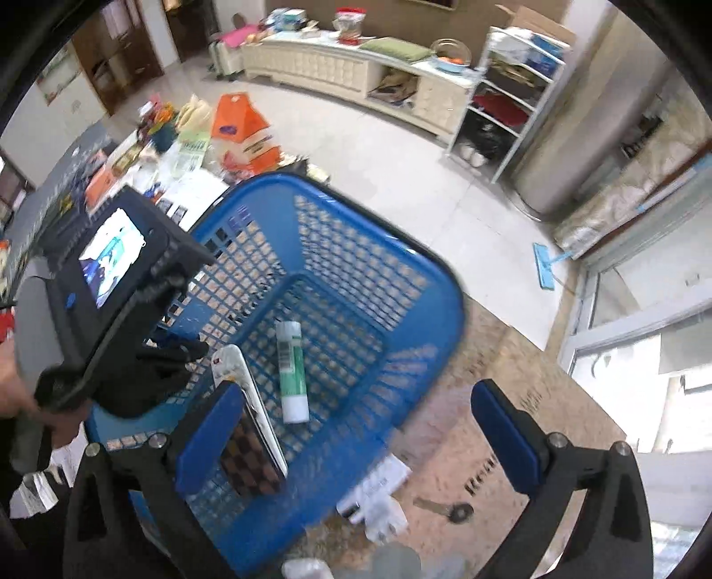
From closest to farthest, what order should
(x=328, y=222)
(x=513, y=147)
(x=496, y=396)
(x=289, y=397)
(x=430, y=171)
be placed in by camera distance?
(x=496, y=396)
(x=328, y=222)
(x=289, y=397)
(x=513, y=147)
(x=430, y=171)

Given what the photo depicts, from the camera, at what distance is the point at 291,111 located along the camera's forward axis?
1414 mm

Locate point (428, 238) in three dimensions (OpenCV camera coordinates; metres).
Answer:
(0.314, -0.290, 1.159)

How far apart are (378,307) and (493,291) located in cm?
103.1

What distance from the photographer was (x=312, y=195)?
0.18 metres

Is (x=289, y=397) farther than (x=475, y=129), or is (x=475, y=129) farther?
(x=475, y=129)

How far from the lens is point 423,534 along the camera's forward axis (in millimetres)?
229

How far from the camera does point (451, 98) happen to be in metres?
1.06

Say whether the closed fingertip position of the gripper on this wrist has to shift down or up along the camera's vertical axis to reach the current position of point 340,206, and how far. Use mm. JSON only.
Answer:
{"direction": "up", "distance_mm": 101}

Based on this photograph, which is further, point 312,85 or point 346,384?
point 312,85

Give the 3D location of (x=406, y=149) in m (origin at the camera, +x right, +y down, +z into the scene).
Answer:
(0.270, -0.853, 1.328)

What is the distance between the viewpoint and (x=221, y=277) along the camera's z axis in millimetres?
229

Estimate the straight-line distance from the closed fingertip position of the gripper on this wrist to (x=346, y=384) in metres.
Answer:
0.15

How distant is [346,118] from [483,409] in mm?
1757

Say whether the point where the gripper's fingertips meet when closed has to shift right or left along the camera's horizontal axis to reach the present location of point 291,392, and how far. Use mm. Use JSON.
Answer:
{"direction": "left", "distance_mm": 67}

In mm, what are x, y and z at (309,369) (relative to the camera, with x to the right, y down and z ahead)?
(-50, 68, 275)

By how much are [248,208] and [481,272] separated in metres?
1.13

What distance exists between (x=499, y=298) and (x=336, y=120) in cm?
135.7

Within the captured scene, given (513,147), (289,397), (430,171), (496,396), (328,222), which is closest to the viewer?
(496,396)

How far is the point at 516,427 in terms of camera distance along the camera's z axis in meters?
0.07

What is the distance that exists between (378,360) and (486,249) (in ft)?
3.59

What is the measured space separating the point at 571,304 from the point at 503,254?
1.566 ft

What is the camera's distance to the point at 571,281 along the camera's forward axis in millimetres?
1132

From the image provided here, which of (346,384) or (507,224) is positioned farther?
(507,224)

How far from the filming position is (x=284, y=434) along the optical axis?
258 millimetres

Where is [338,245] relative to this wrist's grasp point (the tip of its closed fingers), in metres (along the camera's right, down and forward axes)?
(-0.016, -0.081, 0.078)

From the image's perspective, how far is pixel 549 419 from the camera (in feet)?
0.88
